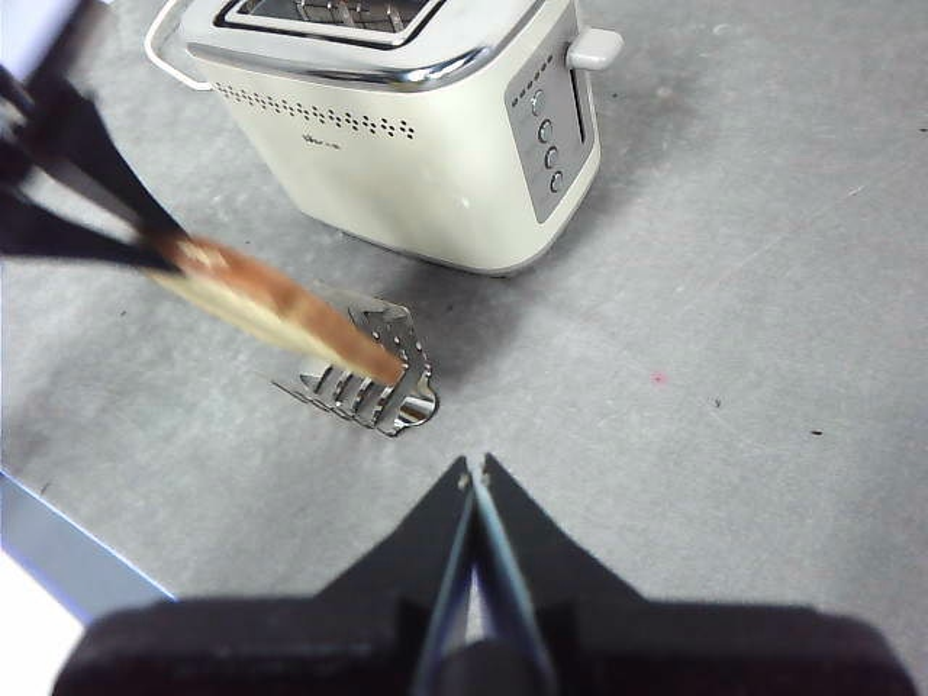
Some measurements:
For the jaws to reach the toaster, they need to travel 2.6 centimetres to the left, 5.5 centimetres up and 26.4 centimetres forward.
